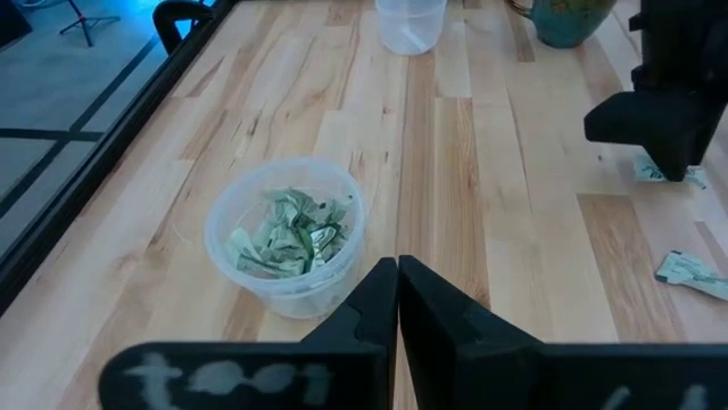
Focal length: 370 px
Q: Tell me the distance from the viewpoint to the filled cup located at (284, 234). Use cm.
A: 25.7
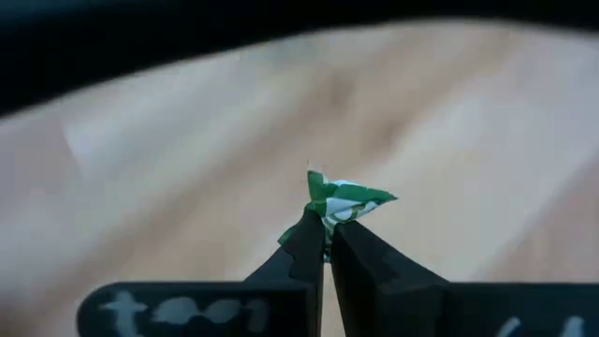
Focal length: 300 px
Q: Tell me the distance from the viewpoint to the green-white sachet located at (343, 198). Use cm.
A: 10.3
